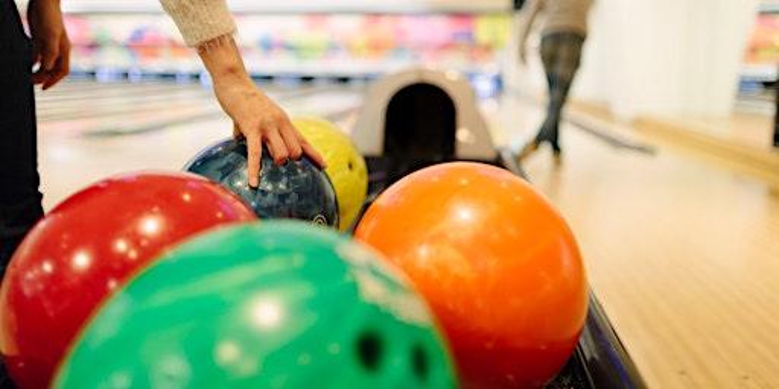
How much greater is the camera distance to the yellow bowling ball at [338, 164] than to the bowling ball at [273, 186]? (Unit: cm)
Close to 22.8 centimeters.

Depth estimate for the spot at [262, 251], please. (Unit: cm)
Close to 96.7 centimeters.

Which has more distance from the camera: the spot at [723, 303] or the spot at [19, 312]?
The spot at [723, 303], it's more distant.

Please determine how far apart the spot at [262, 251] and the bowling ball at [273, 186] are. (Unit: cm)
Roughly 35.7 centimeters.

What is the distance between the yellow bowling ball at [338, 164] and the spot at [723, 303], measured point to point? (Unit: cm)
roughly 65.7 centimeters

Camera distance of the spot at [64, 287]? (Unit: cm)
Roughly 107.5 centimeters.

